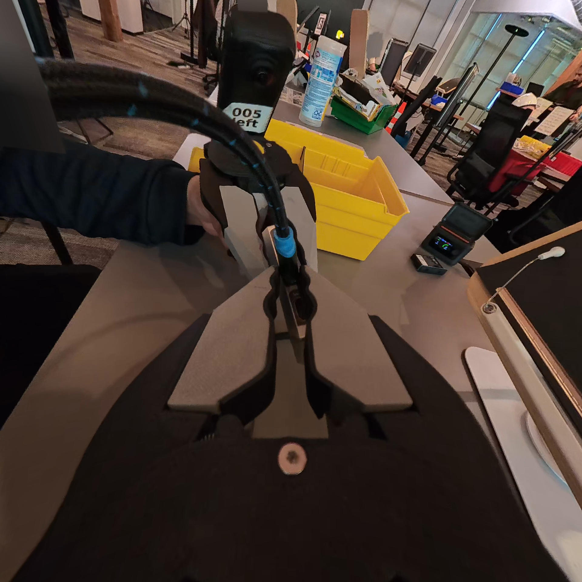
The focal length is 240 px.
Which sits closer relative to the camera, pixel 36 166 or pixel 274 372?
pixel 274 372

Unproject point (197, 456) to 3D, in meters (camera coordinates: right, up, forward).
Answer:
(-0.019, -0.034, 0.050)

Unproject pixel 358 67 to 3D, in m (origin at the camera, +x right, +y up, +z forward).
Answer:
(0.342, 1.137, 1.243)

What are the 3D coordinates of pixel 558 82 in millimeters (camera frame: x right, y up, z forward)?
(4838, 3773, 4421)

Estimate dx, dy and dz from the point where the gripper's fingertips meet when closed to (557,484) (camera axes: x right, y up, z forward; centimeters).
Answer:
(26.5, -20.6, 8.9)

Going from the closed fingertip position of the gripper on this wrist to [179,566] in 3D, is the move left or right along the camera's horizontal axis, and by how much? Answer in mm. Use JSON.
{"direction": "left", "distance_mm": 17}

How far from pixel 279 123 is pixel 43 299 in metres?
0.458

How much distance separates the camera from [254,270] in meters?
0.172

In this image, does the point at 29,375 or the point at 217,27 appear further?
the point at 217,27

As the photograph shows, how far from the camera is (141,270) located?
0.890 ft

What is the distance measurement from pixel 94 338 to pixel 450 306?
0.467m

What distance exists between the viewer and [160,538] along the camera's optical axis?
4.0 cm

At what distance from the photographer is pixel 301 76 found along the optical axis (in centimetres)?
126.5

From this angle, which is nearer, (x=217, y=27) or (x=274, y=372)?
(x=274, y=372)

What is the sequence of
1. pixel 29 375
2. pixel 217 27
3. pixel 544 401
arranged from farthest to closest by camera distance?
pixel 217 27, pixel 29 375, pixel 544 401

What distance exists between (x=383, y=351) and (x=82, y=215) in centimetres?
34.0

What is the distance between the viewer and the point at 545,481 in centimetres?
24.1

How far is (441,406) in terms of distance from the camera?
64 millimetres

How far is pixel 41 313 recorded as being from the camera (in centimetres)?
33.6

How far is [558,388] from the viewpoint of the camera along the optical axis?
0.195m

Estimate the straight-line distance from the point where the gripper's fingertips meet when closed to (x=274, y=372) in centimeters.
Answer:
8.4

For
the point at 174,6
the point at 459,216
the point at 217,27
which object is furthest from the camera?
the point at 174,6

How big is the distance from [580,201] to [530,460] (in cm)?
211.3

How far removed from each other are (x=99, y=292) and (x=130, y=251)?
6.4cm

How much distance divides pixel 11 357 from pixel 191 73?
4.875 meters

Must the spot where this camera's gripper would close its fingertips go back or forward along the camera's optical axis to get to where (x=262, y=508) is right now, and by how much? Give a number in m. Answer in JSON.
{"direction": "back", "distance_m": 0.110}

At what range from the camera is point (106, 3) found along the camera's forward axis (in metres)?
3.318
